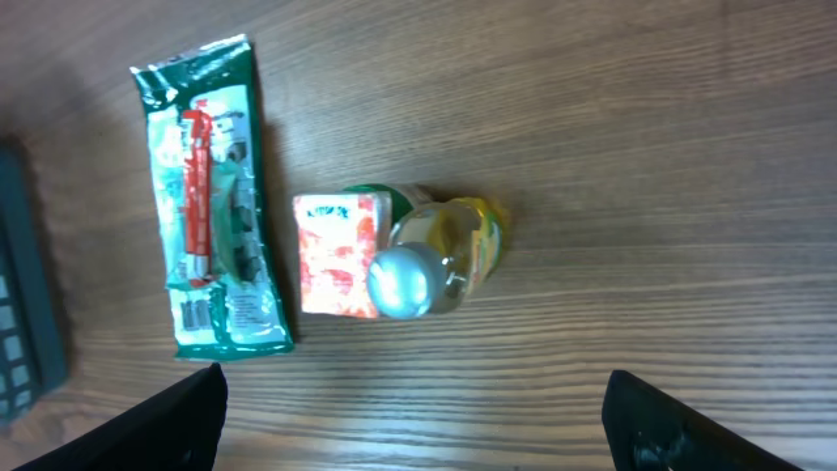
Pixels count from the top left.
> Given the gripper's current pointing direction, how far ahead of the fingertips is the bottle located at (437, 262)? Round it.
9 cm.
> Give the lateral move that would center the gripper on the bottle located at (437, 262). Round it.
Right: 1 cm.
